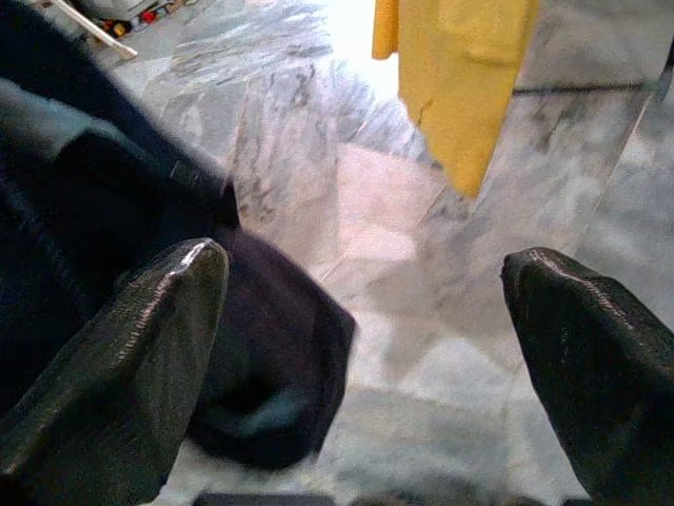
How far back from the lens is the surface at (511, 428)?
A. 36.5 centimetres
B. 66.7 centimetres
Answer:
B
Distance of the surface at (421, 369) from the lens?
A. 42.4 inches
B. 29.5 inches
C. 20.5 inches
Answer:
B
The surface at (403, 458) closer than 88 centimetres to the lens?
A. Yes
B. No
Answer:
A
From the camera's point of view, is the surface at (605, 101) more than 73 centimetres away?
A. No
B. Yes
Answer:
B
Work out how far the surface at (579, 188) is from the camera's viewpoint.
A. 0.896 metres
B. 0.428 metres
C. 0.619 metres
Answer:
A
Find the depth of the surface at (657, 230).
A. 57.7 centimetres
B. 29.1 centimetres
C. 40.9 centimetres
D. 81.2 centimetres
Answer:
D
